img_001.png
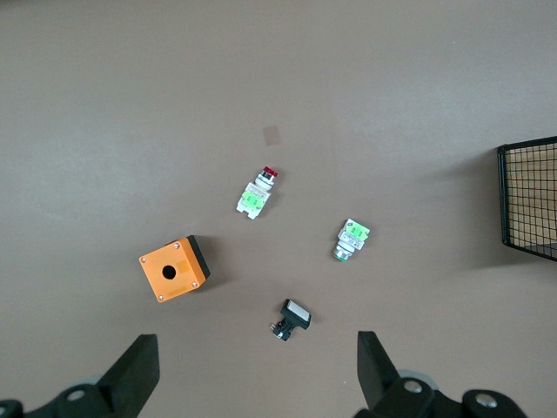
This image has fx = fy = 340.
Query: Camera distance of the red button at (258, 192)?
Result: About 52.6 cm
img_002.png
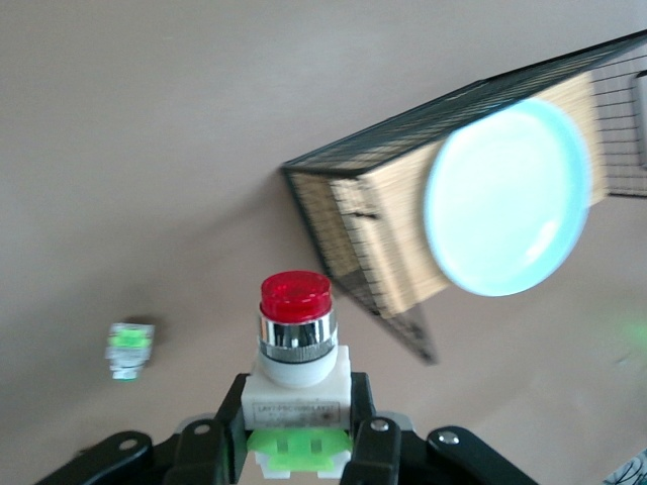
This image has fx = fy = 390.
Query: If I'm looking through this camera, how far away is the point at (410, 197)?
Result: About 34.5 cm
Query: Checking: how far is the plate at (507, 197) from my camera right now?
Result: About 38.3 cm
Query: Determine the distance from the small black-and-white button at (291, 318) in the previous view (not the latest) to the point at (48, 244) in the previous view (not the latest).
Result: About 43.8 cm
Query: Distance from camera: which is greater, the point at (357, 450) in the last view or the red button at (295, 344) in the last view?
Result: The red button at (295, 344) in the last view
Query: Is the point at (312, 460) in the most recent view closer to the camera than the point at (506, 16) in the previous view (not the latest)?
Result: Yes
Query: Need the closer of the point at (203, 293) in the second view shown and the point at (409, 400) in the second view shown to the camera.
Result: The point at (203, 293) in the second view shown
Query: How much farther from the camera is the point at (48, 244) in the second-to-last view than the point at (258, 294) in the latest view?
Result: 8.7 cm
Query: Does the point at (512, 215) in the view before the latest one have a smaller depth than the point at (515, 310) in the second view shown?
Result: Yes
